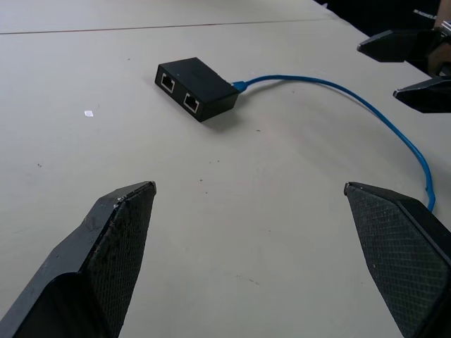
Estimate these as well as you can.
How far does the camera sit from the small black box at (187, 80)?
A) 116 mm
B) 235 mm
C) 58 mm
B
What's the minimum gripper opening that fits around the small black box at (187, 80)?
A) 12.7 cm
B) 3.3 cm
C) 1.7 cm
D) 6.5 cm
D
